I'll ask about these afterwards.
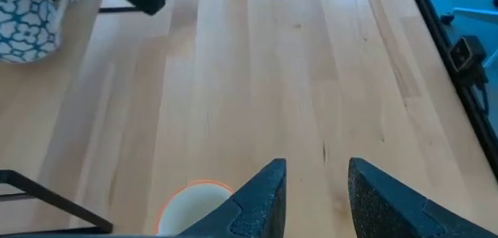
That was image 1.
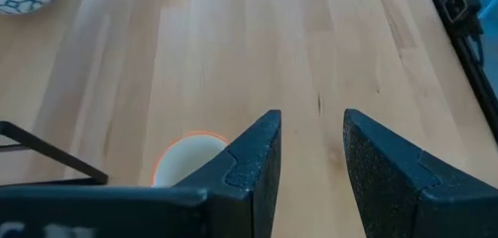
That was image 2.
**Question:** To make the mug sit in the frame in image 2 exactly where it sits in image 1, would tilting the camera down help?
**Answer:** no

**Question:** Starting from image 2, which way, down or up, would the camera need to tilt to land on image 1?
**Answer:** up

